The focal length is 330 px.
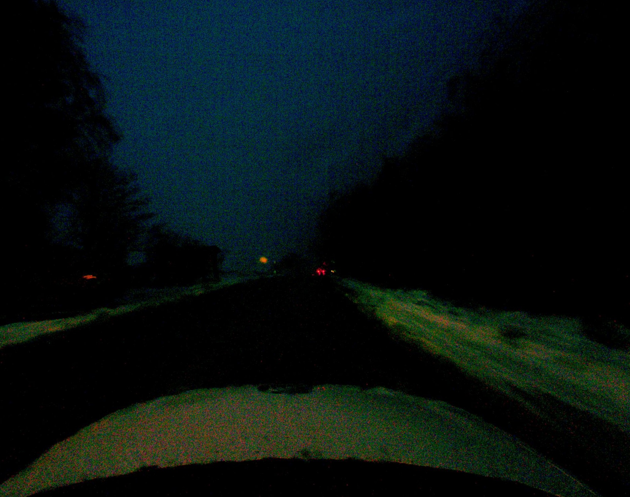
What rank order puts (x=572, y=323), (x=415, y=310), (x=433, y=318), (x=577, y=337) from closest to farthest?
(x=577, y=337), (x=572, y=323), (x=433, y=318), (x=415, y=310)

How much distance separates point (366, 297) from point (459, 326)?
18.3 feet

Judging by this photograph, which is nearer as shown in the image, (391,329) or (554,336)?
(554,336)

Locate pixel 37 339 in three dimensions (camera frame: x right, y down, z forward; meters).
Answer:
(-5.46, 1.78, 5.86)

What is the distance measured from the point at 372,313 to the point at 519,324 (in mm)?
3143

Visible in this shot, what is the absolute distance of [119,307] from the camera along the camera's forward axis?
10368 mm

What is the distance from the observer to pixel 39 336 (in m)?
6.05

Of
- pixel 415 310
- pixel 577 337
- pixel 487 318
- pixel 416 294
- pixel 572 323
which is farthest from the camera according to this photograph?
pixel 416 294

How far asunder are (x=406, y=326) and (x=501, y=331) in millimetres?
1525

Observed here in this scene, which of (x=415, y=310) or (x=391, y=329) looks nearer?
(x=391, y=329)

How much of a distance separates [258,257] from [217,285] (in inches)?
906

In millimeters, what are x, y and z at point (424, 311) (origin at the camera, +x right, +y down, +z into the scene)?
(2751, 1636, 8741)

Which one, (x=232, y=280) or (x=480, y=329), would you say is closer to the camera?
(x=480, y=329)

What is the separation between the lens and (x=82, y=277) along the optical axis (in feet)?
33.0

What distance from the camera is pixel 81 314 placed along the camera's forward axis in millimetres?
8827

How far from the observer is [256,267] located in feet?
146

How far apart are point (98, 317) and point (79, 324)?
0.95 m

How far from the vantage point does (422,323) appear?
23.5 ft

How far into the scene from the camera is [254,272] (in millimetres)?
44248

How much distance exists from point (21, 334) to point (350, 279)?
19046 mm

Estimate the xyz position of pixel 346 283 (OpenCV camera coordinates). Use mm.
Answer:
(1849, 2230, 20677)

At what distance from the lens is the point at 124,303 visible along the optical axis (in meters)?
11.0

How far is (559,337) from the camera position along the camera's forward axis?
5440mm
